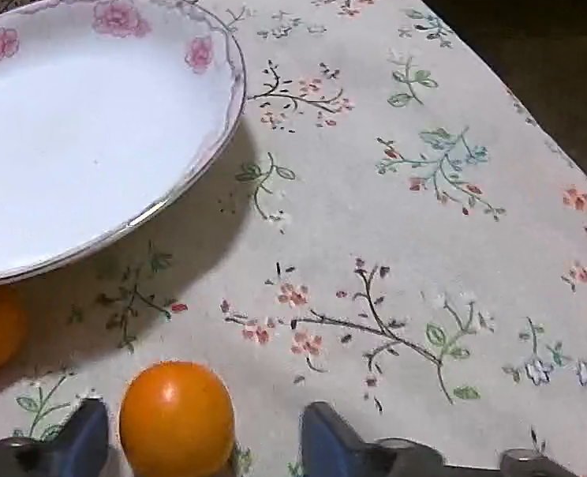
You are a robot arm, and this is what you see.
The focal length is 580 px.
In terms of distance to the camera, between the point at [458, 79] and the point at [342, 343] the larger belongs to the point at [458, 79].
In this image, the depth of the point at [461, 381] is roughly 7 in.
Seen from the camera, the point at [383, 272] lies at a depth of 8 in.
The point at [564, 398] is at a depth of 7 in.
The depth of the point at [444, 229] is 8 in.
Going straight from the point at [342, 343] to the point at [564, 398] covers 3 in.
